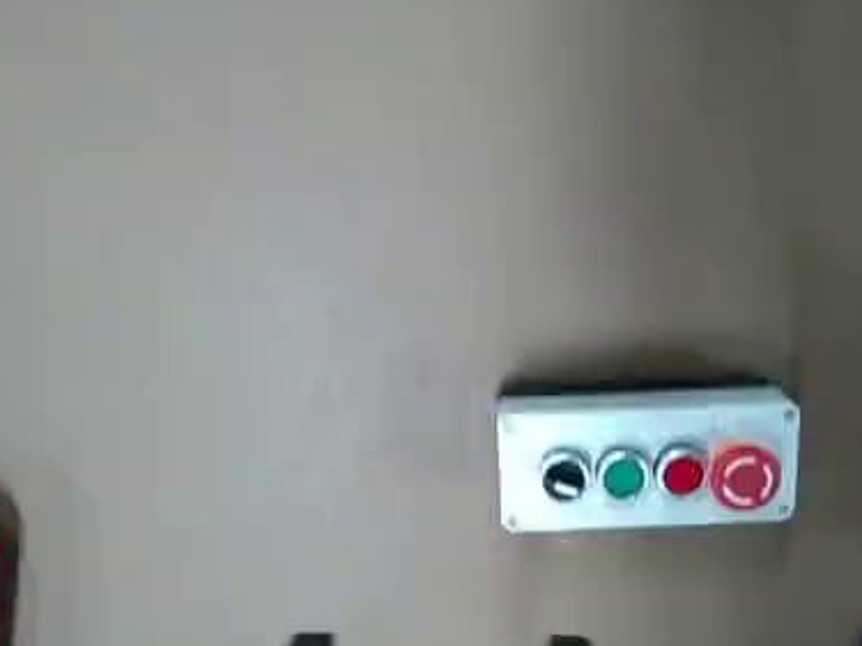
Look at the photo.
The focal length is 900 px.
Judging by the image, how wide do you think the white control box is?
(1) 0.076 metres
(2) 0.112 metres
-> (1) 0.076 metres
Measure longest side of the white control box.
(1) 0.351 metres
(2) 0.168 metres
(3) 0.080 metres
(4) 0.038 metres
-> (2) 0.168 metres
narrower than 0.02 metres, the red button seen at 745,470?
(1) Yes
(2) No
-> (2) No
Estimate how far from the lens the green button seen at 621,479 is.
(1) 1.493 metres
(2) 0.287 metres
(3) 0.861 metres
(4) 0.497 metres
-> (4) 0.497 metres
